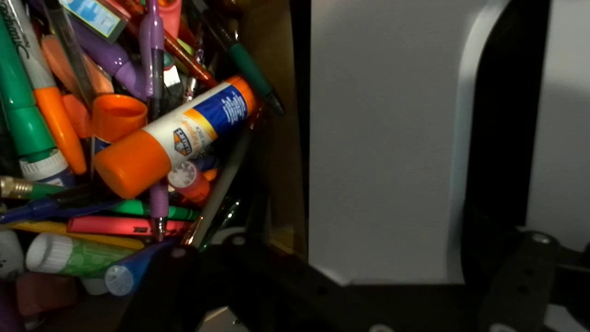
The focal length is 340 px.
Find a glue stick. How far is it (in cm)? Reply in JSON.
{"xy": [136, 162], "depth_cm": 16.6}
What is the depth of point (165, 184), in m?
0.20
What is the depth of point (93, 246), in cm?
18.7
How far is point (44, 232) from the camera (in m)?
0.17
